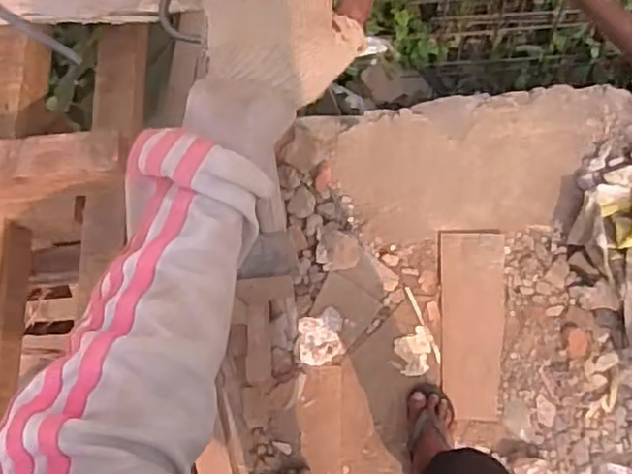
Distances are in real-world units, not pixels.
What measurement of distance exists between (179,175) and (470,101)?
4.200ft

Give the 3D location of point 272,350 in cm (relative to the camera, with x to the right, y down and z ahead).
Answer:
(-9.1, 23.7, 139.7)

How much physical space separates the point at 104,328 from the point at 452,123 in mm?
1295

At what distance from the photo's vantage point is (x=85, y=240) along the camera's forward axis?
52.0 cm

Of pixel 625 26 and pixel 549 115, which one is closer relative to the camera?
pixel 625 26

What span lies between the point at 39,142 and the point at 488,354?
1.153 meters

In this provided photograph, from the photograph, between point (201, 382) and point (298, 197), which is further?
point (298, 197)

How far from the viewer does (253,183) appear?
1.345ft

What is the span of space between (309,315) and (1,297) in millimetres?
940

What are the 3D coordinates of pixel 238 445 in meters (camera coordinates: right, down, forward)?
(-0.157, 0.422, 1.356)

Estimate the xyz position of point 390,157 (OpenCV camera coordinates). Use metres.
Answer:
(0.172, -0.186, 1.521)

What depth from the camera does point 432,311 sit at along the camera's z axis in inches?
56.36

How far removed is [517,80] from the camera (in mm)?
1897

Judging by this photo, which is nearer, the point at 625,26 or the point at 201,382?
the point at 201,382

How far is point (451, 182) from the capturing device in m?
1.509

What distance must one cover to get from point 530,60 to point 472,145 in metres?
0.516

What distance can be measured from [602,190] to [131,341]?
1307mm

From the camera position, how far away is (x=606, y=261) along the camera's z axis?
1.385m

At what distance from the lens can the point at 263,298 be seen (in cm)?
139.8

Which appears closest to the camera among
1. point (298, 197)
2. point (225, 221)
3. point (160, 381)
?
point (160, 381)

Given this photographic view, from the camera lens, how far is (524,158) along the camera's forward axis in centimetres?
149.2

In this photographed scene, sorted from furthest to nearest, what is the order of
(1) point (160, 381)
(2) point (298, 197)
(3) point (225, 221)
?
(2) point (298, 197)
(3) point (225, 221)
(1) point (160, 381)

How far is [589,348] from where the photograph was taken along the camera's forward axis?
1.419m
